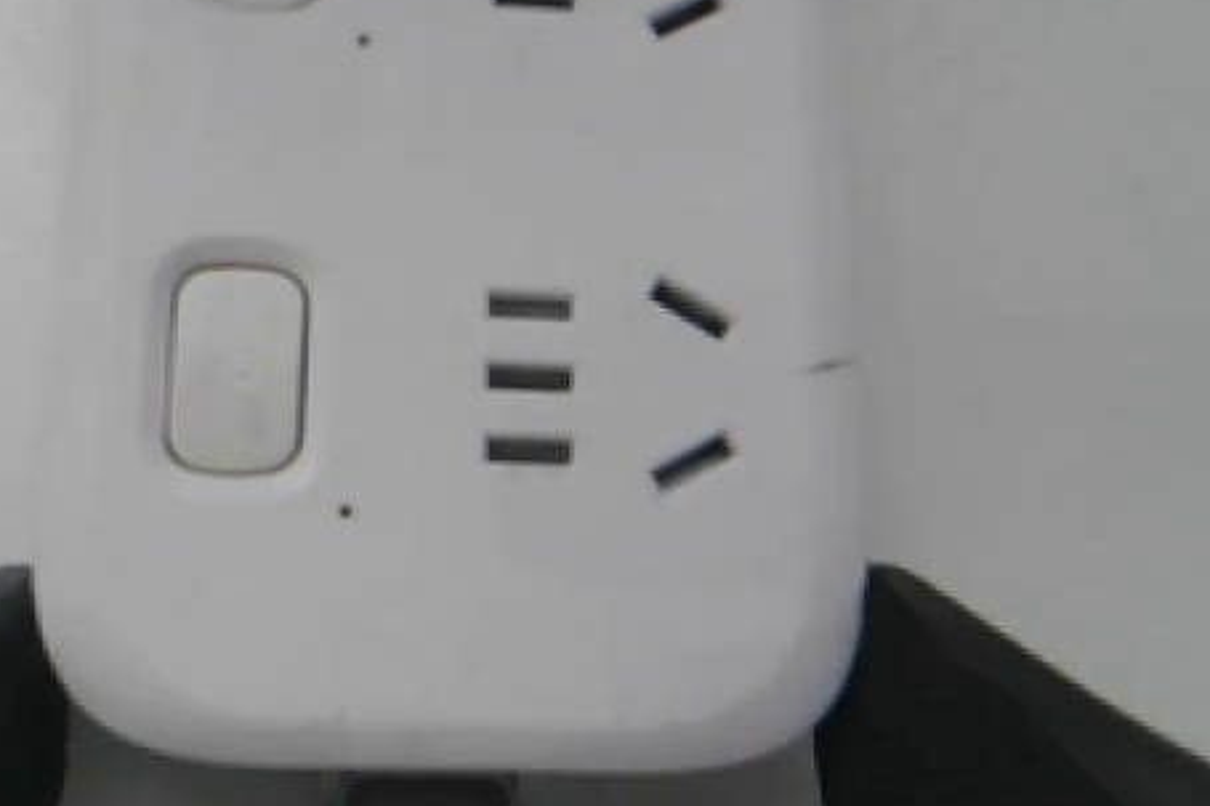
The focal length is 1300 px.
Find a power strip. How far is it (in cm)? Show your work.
Position in the image: (450, 461)
Endpoints: (62, 280), (841, 280)
Apparent size = 841 − 62 = 779 px
Actual size ≈ 6.8 cm
Depth = focal length × actual size ÷ apparent size = 1300 × 6.8 ÷ 779 = 11.3 cm
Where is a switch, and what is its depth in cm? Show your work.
Position in the image: (238, 360)
Endpoints: (232, 472), (241, 270)
Apparent size = √((241 − 232)² + (472 − 270)²) = 202 px
Actual size ≈ 1.7 cm
Depth = focal length × actual size ÷ apparent size = 1300 × 1.7 ÷ 202 = 10.9 cm
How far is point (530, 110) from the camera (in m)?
0.117
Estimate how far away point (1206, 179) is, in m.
0.155
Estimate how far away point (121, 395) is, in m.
0.109
